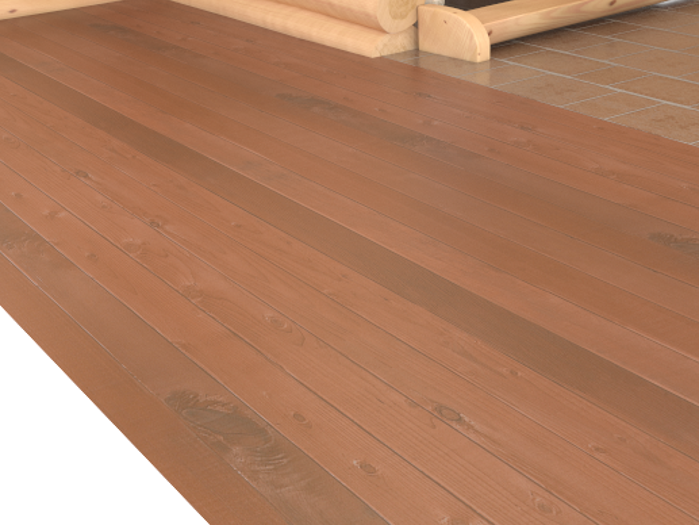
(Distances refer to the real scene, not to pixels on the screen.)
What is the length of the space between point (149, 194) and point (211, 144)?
0.71 meters

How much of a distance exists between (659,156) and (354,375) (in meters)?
2.29

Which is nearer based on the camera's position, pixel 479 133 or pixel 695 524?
pixel 695 524

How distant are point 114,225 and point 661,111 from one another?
2739 mm

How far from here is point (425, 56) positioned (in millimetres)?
7119

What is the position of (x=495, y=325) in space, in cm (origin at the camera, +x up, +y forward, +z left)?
(-20, 379, -45)

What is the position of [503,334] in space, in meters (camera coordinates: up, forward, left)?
(-0.22, 3.73, -0.47)

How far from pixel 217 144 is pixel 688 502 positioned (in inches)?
131

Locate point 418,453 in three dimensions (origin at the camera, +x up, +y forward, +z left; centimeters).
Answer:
(-49, 312, -18)

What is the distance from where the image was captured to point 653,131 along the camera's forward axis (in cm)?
556

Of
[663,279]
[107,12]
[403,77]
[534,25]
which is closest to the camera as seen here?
[663,279]

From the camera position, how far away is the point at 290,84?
666 cm

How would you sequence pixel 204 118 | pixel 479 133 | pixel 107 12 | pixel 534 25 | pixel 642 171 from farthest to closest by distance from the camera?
pixel 107 12 > pixel 534 25 > pixel 204 118 > pixel 479 133 > pixel 642 171

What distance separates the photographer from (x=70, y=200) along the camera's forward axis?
16.5ft

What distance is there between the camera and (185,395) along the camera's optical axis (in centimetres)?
344

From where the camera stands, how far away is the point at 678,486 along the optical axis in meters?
2.96

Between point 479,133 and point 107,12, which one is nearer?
point 479,133

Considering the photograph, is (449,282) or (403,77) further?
(403,77)

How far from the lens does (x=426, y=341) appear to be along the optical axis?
3.71m

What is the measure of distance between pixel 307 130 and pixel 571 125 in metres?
1.25

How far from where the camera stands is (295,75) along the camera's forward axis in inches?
270

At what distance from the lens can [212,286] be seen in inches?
163

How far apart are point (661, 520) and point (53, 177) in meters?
3.37
